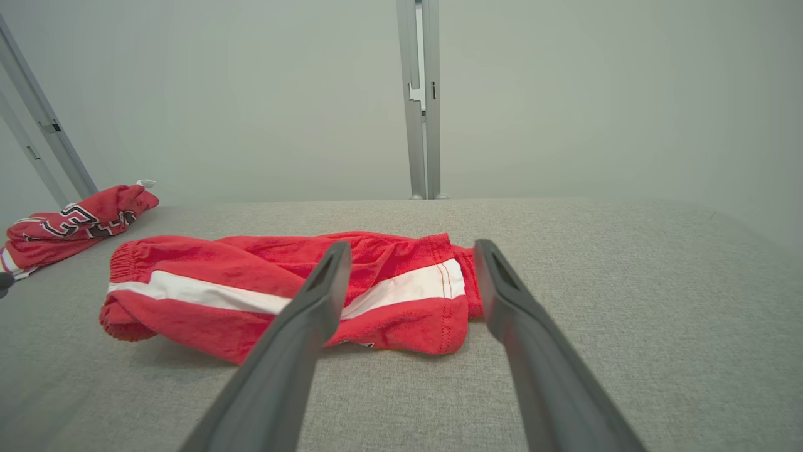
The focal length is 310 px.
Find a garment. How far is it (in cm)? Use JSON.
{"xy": [65, 240], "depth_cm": 40.4}
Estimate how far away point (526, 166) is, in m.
0.724
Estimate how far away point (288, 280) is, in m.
0.240
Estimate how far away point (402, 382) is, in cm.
21.6
